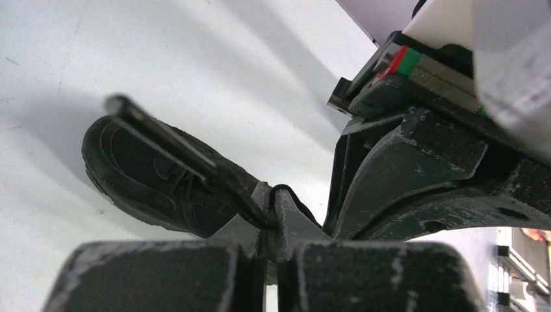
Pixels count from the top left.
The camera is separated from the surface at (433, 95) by 0.071 metres.
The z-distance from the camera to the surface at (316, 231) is 0.084 metres.
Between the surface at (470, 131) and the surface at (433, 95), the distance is 0.013 metres.
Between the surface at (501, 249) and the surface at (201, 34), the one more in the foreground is the surface at (201, 34).
